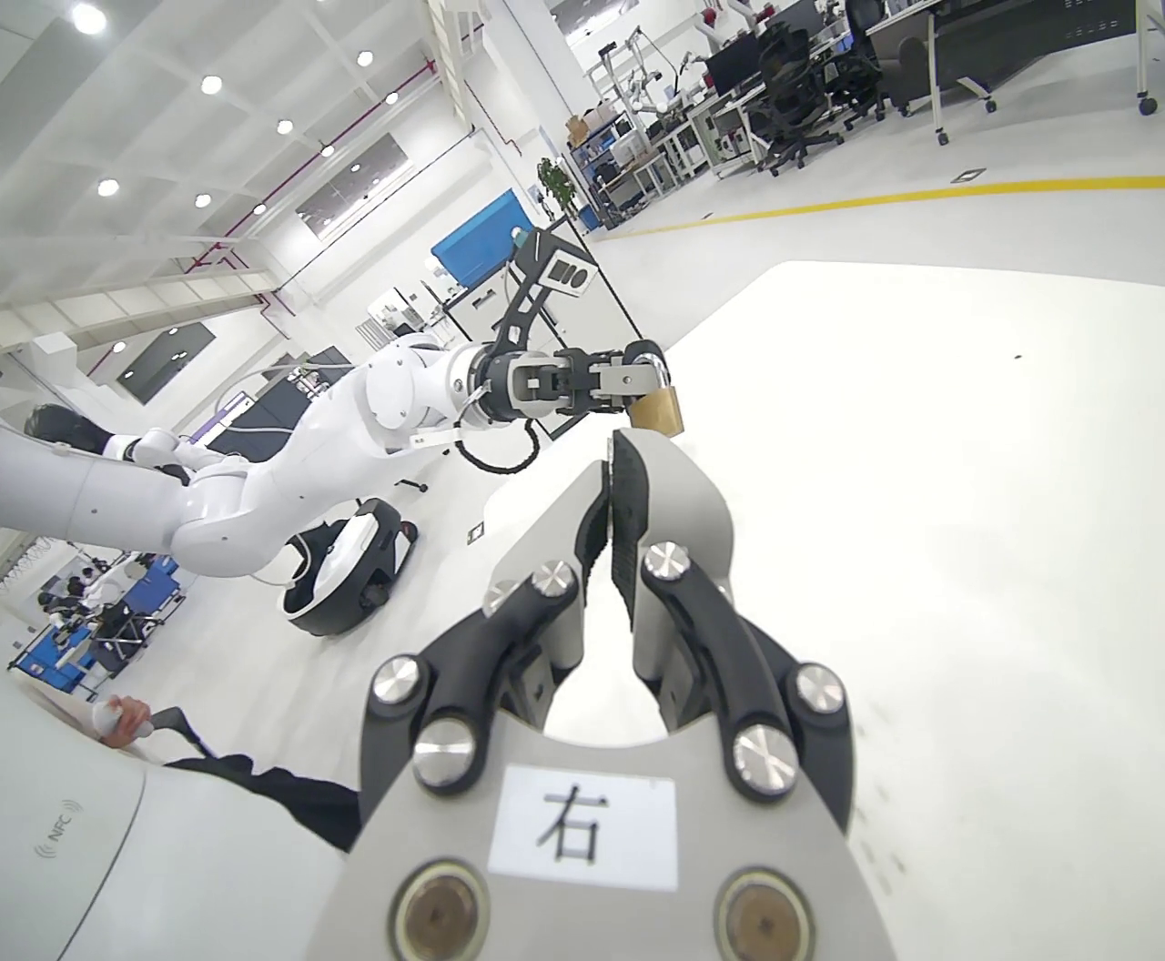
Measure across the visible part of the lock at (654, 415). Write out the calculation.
Physical size ≈ 3.6 cm
Opposite edges: (631, 420), (680, 410)
Apparent size = √((680 - 631)² + (420 - 410)²) = 50 px
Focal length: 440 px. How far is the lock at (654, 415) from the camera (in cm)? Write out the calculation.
Depth = focal length × physical size / apparent size = 440 × 3.6 / 50 = 31.7 cm
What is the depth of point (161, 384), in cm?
516.1
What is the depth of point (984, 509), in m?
0.24
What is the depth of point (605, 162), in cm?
509.2
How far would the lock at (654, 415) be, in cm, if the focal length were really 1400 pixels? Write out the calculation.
Depth = focal length × physical size / apparent size = 1400 × 3.6 / 50 = 100.8 cm
